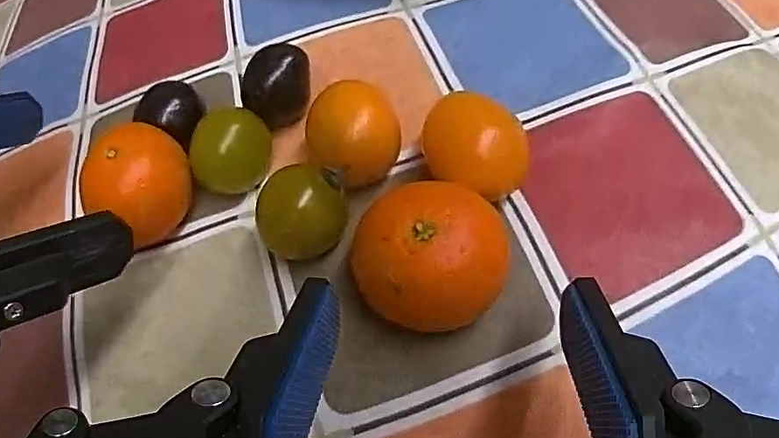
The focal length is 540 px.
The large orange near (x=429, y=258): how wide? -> ~1.6 in.
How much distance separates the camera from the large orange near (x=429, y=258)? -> ~5.0 in.
